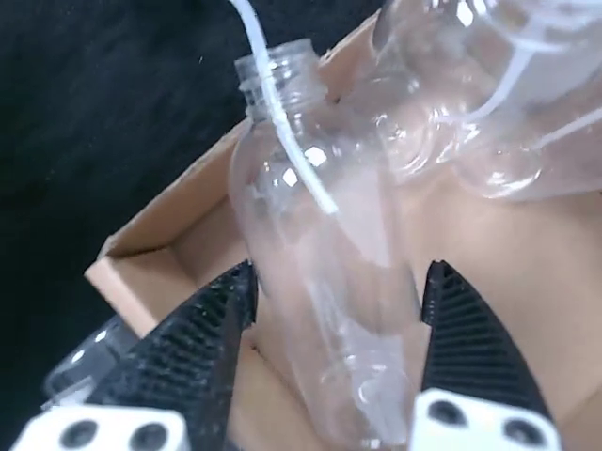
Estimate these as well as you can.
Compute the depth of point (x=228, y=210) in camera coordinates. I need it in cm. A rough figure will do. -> 16 cm.
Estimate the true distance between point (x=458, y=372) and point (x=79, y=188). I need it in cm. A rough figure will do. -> Best guess: 14 cm.
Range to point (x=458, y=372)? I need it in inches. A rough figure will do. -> The depth is 3 in.
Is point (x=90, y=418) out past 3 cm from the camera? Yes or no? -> Yes.
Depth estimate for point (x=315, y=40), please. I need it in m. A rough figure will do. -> It's roughly 0.16 m from the lens.
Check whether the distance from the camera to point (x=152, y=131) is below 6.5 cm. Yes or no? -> No.
